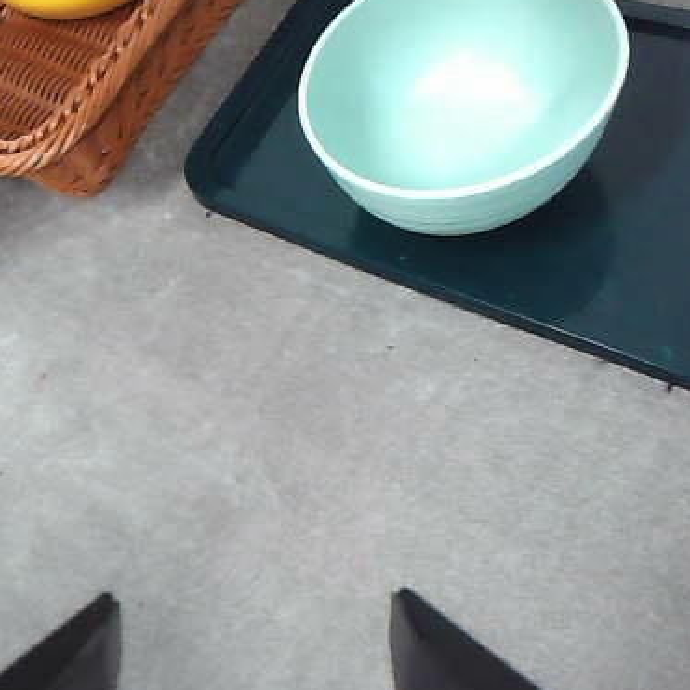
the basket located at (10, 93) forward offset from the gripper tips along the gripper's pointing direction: 0.399 metres
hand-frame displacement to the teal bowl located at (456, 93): 0.089 metres right, 0.071 metres up, 0.290 metres forward
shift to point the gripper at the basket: 0.134 metres left, 0.071 metres up
